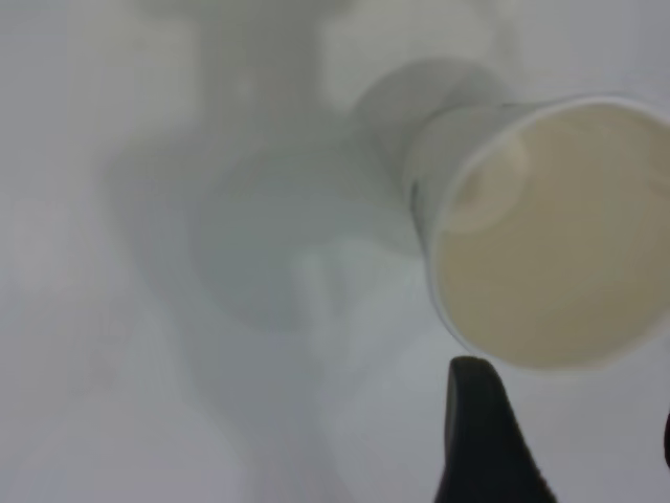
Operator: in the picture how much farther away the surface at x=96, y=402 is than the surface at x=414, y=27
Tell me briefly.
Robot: 4.9 centimetres.
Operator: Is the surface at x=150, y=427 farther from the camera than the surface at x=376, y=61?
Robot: yes
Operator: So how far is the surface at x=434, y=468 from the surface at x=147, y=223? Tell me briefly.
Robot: That's roughly 21.4 centimetres.
